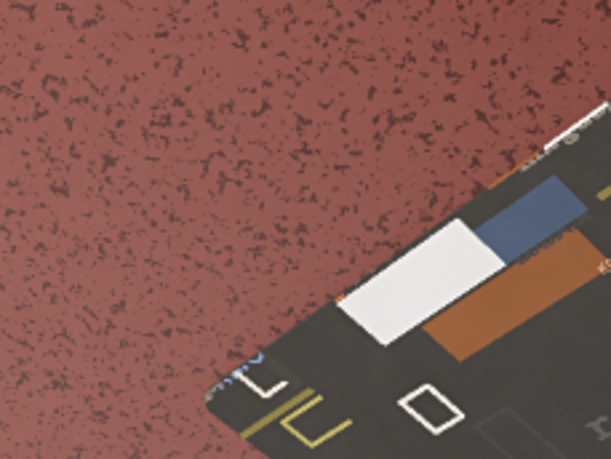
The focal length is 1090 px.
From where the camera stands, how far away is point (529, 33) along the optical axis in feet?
0.369

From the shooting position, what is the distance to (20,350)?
151 millimetres

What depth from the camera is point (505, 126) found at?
4.69 inches

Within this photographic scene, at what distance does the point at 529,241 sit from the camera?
126mm

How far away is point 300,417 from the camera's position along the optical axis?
0.149m

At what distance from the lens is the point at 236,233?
134mm
